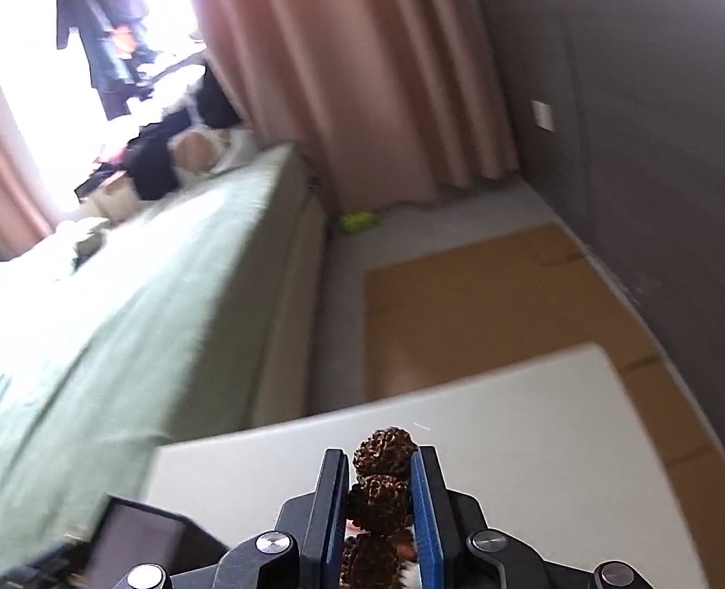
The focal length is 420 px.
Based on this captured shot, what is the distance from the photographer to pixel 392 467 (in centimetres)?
10.9

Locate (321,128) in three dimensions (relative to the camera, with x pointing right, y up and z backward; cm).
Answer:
(-15.7, 63.3, -152.3)

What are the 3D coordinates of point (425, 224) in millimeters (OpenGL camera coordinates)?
(233, 267, -1575)

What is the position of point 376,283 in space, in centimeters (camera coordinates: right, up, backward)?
(4.4, 3.5, -136.1)

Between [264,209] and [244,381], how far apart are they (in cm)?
48.8

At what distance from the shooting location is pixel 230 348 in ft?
2.099

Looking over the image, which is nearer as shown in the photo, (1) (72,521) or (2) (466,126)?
(1) (72,521)

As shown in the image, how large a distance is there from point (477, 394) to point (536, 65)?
3.652 ft

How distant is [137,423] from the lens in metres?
0.458

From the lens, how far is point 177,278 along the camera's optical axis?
2.625 ft

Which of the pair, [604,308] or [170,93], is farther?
[170,93]

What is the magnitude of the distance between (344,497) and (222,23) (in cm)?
169.1

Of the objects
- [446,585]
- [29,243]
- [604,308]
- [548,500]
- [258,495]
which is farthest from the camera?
[29,243]

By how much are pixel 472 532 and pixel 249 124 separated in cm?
165.1

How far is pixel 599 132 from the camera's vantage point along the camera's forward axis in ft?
2.692

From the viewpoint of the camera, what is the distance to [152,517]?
26.0cm

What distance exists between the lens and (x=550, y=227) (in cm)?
129.5

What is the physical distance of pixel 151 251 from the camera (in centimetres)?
105.9

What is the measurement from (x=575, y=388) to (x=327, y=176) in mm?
1486

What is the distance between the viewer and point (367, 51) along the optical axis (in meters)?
1.314

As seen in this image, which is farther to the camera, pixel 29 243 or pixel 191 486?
pixel 29 243

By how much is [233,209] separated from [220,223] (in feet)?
0.224

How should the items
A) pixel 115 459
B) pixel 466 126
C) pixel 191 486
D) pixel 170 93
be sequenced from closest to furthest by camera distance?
pixel 191 486 < pixel 115 459 < pixel 466 126 < pixel 170 93
